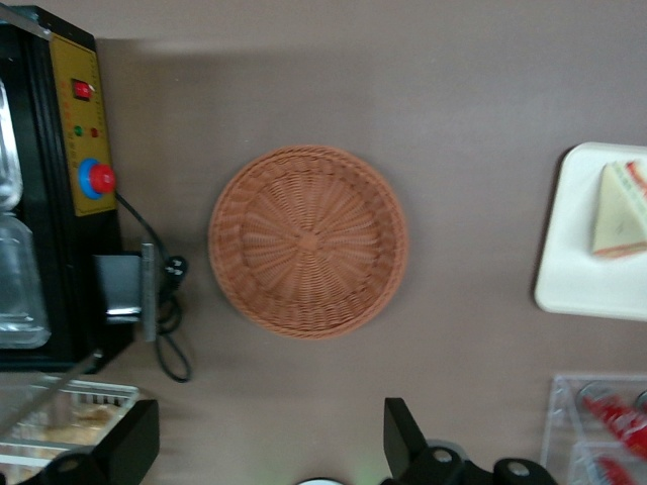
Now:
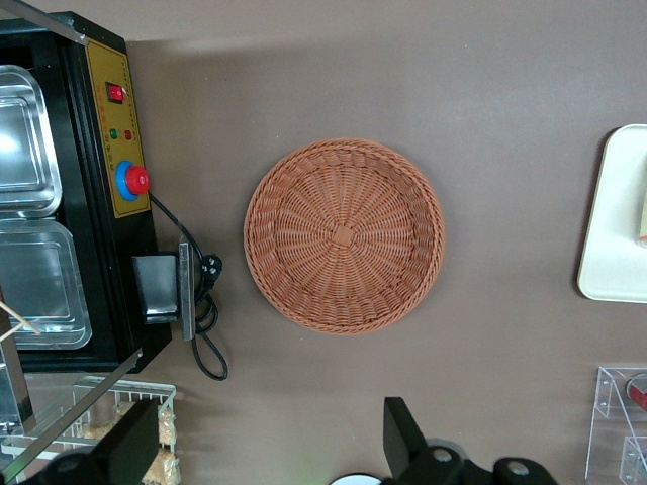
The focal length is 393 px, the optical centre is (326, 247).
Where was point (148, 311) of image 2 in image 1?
[108, 311]
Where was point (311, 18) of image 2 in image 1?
[283, 26]
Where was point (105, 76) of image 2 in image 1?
[71, 72]
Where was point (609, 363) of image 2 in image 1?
[563, 372]
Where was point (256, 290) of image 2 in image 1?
[221, 293]
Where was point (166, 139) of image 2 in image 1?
[134, 139]
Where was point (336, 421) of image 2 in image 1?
[298, 426]
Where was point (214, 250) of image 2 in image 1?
[181, 251]
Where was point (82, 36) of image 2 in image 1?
[46, 31]
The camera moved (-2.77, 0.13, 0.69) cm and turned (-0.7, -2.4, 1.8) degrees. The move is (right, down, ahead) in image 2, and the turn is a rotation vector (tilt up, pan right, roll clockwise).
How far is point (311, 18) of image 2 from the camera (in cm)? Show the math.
Match in image 1: (283, 26)
Lens distortion: small
Without the rotation = (283, 26) rotated by (0.7, 2.4, -1.8) degrees = (292, 22)
Disparity in x = 292 - 311 = -19 px
Pixels from centre = 292 - 326 = -34 px
Depth = (focal length × move right - pixels from centre × move ahead) / disparity = (393 × (-2.77) - (-34) × 0.69) / (-19) = (-1088.61 - (-23.46)) / (-19) = -1065.15 / (-19) = 56.1 cm
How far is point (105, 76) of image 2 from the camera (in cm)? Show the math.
Match in image 1: (71, 72)
Lens distortion: small
Without the rotation = (71, 72) rotated by (0.7, 2.4, -1.8) degrees = (87, 79)
Disparity in x = 87 - 105 = -18 px
Pixels from centre = 87 - 326 = -239 px
Depth = (focal length × move right - pixels from centre × move ahead) / disparity = (393 × (-2.77) - (-239) × 0.69) / (-18) = (-1088.61 - (-164.91)) / (-18) = -923.7 / (-18) = 51.3 cm
